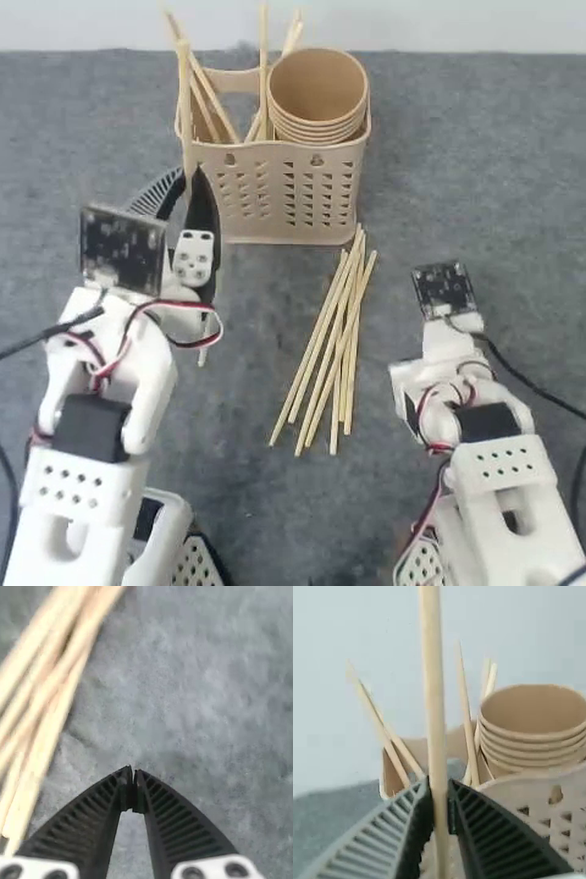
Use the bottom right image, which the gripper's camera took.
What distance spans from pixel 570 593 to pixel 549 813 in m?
0.30

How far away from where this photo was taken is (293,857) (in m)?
0.40

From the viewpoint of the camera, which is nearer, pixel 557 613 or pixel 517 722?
pixel 517 722

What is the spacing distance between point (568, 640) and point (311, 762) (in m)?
0.36

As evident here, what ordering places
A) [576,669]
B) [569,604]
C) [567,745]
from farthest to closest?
[576,669], [569,604], [567,745]

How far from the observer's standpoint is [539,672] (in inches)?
18.16

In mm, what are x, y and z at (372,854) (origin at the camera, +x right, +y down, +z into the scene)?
(-16, 29, 87)

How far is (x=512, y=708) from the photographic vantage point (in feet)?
0.88

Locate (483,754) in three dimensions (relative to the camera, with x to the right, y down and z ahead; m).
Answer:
(0.031, 0.016, 0.255)

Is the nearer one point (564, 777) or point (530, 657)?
point (564, 777)

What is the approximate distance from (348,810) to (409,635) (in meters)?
0.22

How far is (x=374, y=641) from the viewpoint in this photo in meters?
0.40

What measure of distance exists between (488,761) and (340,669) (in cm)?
23.7

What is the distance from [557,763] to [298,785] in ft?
1.21

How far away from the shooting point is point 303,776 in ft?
1.56

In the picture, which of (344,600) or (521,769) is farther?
(344,600)

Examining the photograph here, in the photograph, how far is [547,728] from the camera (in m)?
0.27

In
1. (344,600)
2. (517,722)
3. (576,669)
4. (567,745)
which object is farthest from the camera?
(576,669)

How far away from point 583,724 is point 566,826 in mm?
75

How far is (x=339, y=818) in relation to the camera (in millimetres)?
440

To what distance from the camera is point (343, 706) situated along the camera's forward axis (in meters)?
0.44

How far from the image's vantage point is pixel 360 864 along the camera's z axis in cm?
8.4

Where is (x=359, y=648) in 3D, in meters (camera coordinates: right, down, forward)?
(-0.088, -0.093, 0.404)
